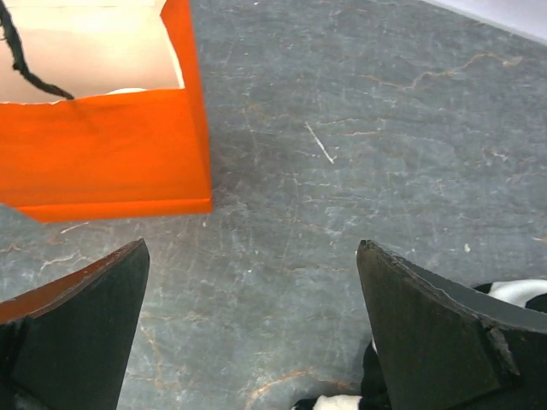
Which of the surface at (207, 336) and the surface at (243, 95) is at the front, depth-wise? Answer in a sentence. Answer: Of the surface at (243, 95) and the surface at (207, 336), the one nearer the lens is the surface at (207, 336).
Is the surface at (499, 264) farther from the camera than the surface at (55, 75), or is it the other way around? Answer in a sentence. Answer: Depth comparison of the surface at (499, 264) and the surface at (55, 75): the farther is the surface at (499, 264).
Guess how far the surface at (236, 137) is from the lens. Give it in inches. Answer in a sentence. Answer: The surface at (236, 137) appears at a camera distance of 19.4 inches.
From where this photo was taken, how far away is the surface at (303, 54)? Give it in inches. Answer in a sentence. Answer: Looking through the camera, the surface at (303, 54) is about 21.5 inches away.
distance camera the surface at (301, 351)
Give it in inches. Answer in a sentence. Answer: From the look of it, the surface at (301, 351) is 16.4 inches from the camera.
